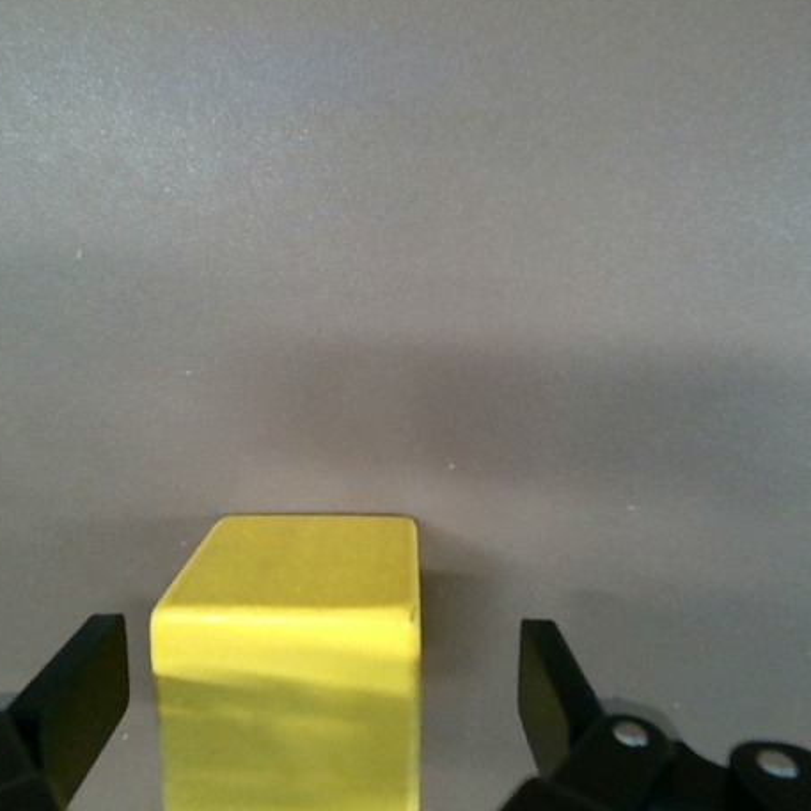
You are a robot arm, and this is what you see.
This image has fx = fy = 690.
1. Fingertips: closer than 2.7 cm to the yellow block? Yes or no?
No
